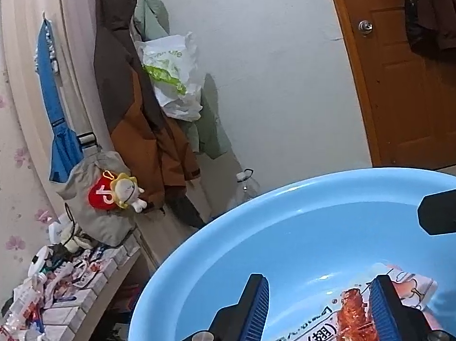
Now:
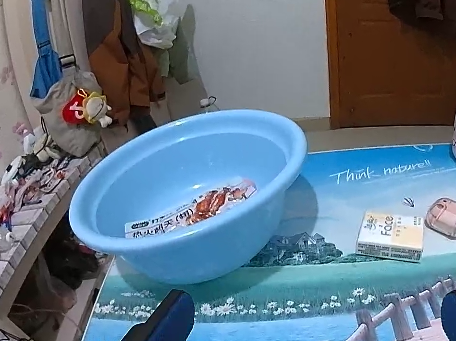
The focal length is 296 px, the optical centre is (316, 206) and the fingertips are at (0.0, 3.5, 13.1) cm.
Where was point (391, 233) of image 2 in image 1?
out of view
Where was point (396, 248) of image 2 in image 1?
out of view
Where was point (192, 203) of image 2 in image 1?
[327, 314]
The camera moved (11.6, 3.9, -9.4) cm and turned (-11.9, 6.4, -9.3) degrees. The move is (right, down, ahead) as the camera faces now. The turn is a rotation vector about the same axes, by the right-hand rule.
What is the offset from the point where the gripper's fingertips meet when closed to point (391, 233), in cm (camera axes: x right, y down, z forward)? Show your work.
Match in image 1: out of view, so can't triangulate
Estimated depth ~ 27.9 cm
Right of the camera = (x - centre x) * depth / focal length = (391 - 316) * 27.9 / 296 = 7.1 cm
Down from the camera = (y - centre y) * depth / focal length = (233 - 206) * 27.9 / 296 = 2.5 cm
Offset = (right, down, depth) - fingertips = (7.1, 2.5, 27.9) - (0.0, 3.5, 13.1) = (7.1, -1.0, 14.8) cm
Between the fingers? no
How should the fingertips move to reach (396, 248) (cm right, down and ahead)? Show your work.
Match in image 1: out of view, so can't triangulate
Estimated depth ~ 26.8 cm
Right of the camera ~ 7.4 cm
Down from the camera ~ 3.9 cm
Offset = (right, down, depth) - fingertips = (7.4, 3.9, 26.8) - (0.0, 3.5, 13.1) = (7.4, 0.4, 13.7) cm
Between the fingers? no
